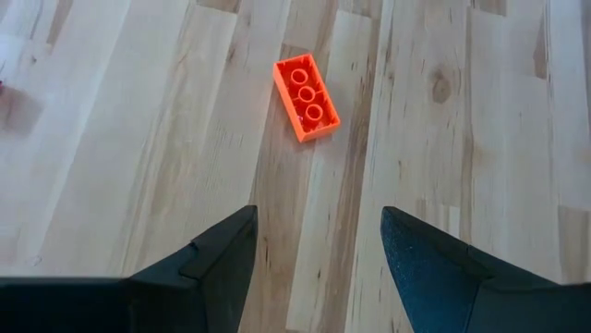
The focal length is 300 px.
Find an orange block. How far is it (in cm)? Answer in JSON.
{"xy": [307, 85], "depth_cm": 24.4}
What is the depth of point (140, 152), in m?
0.231
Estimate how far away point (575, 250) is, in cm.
26.1
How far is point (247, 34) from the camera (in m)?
0.265
